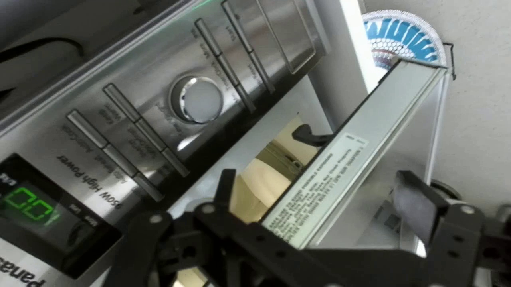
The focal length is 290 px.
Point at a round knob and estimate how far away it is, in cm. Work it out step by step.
Position in the image: (196, 99)
Edges: (169, 98), (222, 100)
Span in pixels = sqrt((222 - 169)^2 + (100 - 98)^2) = 53 px
Actual span ≈ 3.0 cm
Depth = focal length * actual span / span in pixels = 290 * 3.0 / 53 = 16.4 cm
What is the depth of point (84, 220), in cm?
15.2
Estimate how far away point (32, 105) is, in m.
0.133
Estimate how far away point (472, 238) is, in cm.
9.0
